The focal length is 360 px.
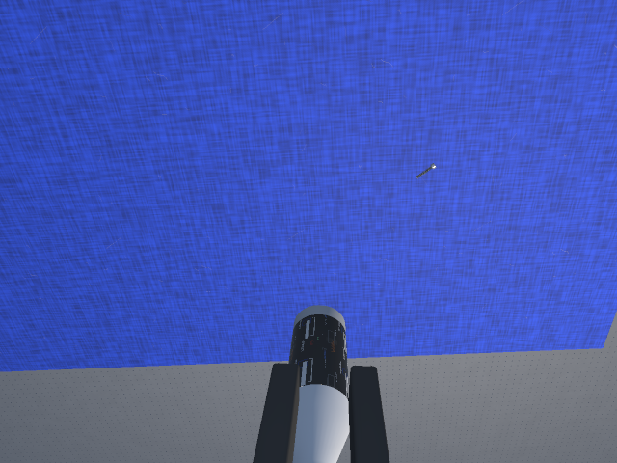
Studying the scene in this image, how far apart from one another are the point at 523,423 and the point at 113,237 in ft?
6.72

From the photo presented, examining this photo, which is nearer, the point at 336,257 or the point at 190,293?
the point at 336,257

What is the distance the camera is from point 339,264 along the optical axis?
35.2cm

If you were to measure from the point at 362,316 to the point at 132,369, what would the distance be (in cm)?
160.7

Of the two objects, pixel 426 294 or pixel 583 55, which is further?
pixel 426 294

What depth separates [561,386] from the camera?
1576 mm

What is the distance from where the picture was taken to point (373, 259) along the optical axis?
347 millimetres

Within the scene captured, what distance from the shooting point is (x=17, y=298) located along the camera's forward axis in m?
0.39

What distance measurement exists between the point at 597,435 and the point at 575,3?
2257 millimetres

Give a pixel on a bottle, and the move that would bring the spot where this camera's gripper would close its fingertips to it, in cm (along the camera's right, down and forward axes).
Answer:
(320,384), offset (0.5, 7.6, 17.7)

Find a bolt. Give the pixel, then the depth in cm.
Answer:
[428,169], 30.1 cm

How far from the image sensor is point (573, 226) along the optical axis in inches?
12.59

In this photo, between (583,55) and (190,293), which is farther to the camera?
(190,293)

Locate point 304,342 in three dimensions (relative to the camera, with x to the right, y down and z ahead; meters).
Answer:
(-0.003, 0.102, 0.330)

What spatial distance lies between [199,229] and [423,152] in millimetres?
213

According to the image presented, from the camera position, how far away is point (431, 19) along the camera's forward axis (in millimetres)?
256

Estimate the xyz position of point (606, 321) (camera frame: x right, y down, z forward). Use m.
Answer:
(0.317, 0.096, 0.365)

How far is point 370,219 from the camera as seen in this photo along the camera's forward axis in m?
0.33

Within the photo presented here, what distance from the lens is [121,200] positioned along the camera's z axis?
0.33 metres
